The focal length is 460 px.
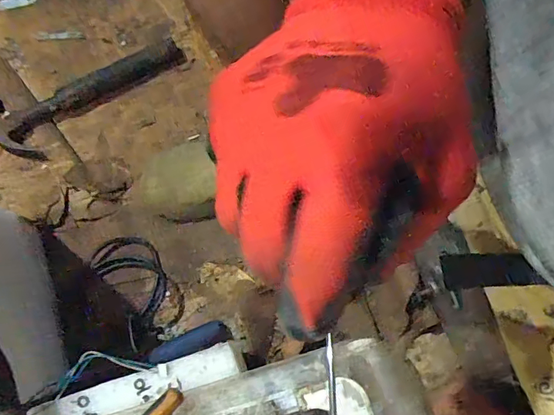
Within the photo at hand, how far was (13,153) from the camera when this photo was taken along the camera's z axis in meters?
0.65

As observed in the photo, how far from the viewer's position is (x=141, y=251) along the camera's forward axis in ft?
2.05

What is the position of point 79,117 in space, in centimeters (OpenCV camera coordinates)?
(-29.7, -13.6, 68.0)

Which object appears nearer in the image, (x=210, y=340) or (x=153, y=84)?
(x=210, y=340)

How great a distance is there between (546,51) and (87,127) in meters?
0.61

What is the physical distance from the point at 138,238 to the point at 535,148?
0.51 metres

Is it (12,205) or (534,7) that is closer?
(534,7)

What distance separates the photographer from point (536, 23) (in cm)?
22.9

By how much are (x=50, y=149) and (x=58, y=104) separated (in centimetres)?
7.1

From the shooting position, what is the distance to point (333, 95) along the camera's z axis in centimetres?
14.0

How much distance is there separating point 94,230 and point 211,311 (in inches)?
7.74

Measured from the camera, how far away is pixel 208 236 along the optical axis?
63.1 cm

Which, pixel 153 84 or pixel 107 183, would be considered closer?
pixel 107 183

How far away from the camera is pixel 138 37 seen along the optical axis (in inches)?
29.00

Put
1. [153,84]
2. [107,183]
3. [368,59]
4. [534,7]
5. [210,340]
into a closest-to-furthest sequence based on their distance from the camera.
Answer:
[368,59] → [534,7] → [210,340] → [107,183] → [153,84]

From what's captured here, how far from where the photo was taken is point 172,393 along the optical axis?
0.965 feet

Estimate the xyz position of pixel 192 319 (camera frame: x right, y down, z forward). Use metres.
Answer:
(-0.115, 0.152, 0.611)

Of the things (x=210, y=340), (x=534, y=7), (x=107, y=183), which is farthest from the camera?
(x=107, y=183)

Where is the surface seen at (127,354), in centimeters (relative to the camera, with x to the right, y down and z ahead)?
(-19.5, 19.2, 57.8)

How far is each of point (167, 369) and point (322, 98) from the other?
258 mm

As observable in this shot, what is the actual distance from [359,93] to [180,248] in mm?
525

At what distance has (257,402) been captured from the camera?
0.31m

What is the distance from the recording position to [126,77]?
0.70 meters
